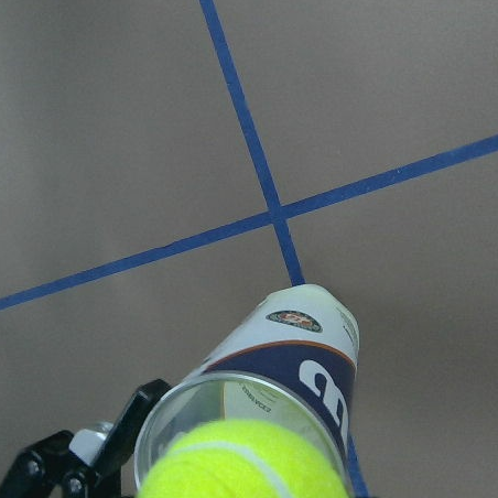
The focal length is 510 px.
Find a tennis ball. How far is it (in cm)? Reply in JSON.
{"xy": [234, 462], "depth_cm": 12.6}
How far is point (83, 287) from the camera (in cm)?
44.1
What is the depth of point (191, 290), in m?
0.407
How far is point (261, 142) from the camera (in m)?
0.380
